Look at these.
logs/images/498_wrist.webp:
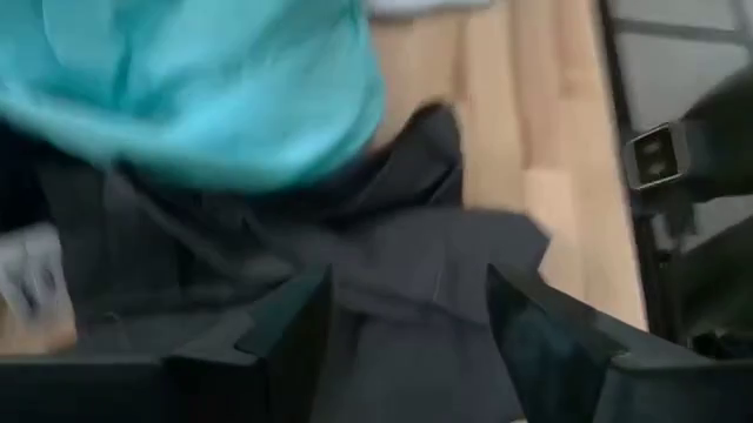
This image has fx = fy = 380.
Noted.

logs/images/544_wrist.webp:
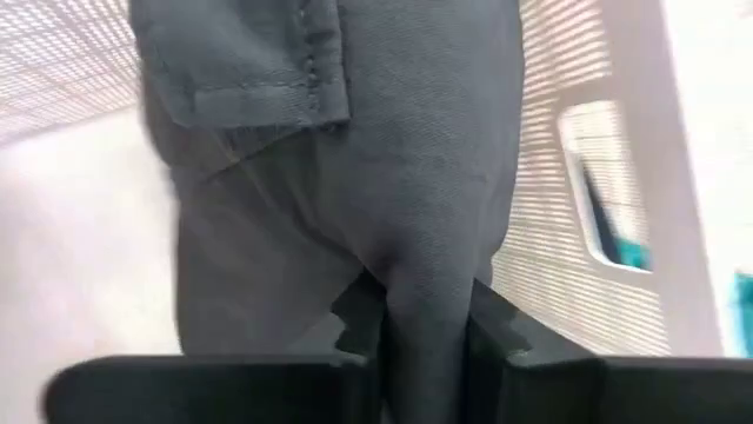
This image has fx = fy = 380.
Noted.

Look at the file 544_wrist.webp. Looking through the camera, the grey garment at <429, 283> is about 8 cm away.
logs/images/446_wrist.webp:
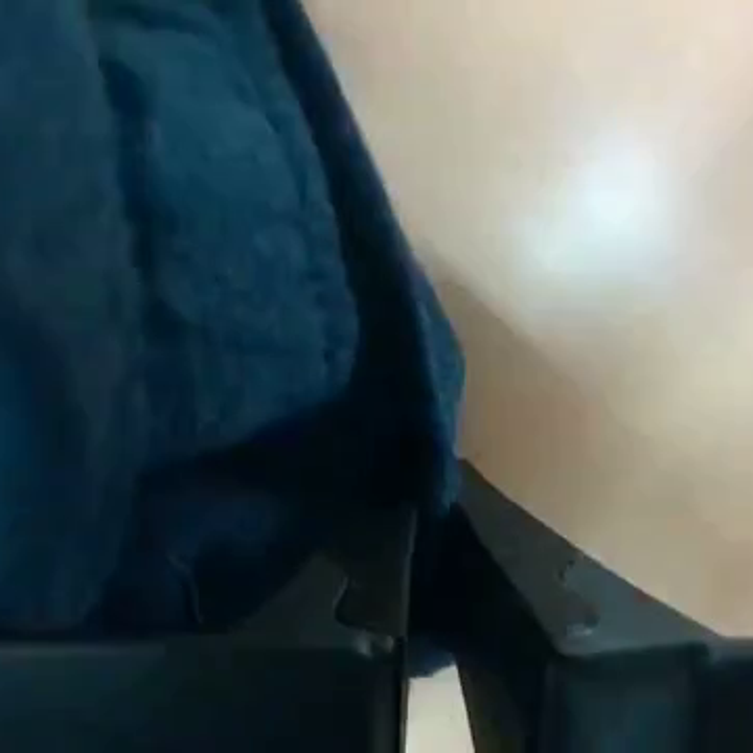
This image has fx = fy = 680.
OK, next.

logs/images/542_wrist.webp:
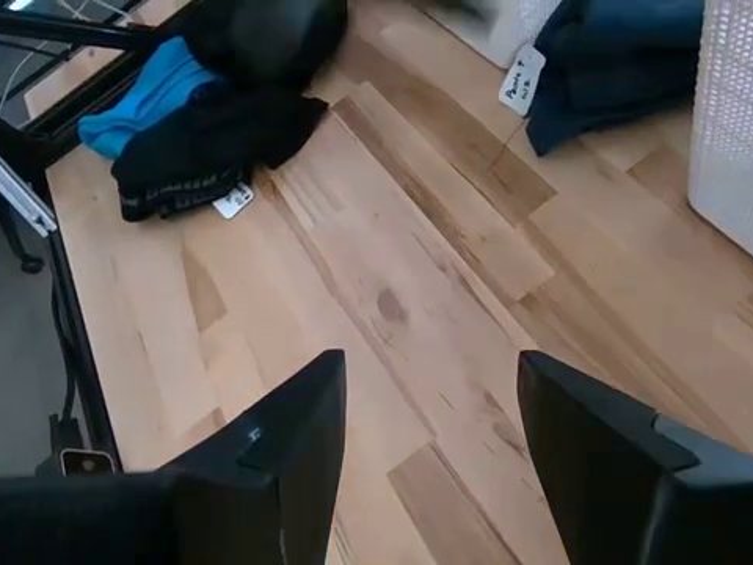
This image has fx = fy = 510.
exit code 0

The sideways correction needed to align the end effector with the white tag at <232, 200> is 17 cm left.
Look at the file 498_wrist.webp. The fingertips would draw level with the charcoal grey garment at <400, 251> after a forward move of 11 cm.
